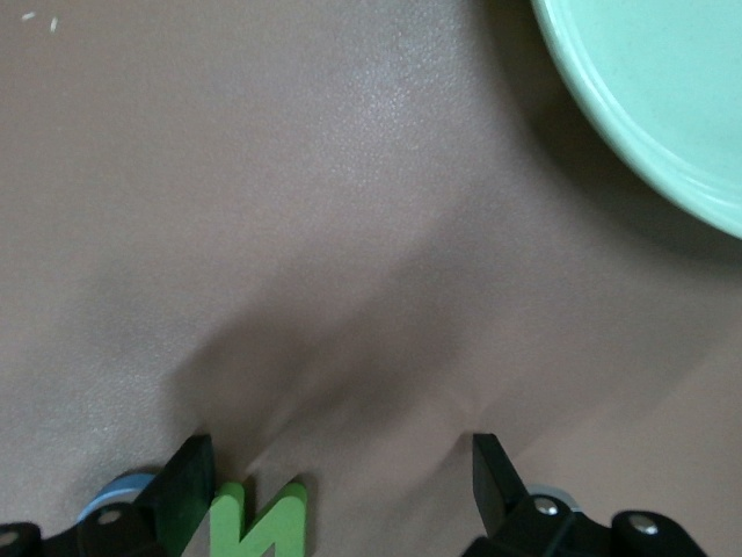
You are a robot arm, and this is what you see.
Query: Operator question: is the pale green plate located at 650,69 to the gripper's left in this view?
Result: no
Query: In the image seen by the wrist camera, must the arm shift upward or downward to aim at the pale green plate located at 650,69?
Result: up
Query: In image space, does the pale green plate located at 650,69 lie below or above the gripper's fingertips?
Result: above
